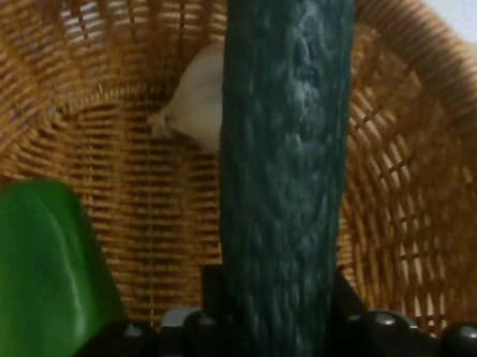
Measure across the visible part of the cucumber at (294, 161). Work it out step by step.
Actual size: about 2.7 cm
Opposite edges: (221, 159), (343, 163)
Apparent size = sqrt((343 - 221)^2 + (163 - 159)^2) = 122 px
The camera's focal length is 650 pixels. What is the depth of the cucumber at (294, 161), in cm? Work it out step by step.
Distance from the camera = focal length * actual size / apparent size = 650 * 2.7 / 122 = 14.4 cm
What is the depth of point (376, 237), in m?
0.255
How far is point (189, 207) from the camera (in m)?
0.281
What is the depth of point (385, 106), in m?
0.243
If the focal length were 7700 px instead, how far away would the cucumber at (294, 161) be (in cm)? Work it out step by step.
Distance from the camera = focal length * actual size / apparent size = 7700 * 2.7 / 122 = 170.4 cm
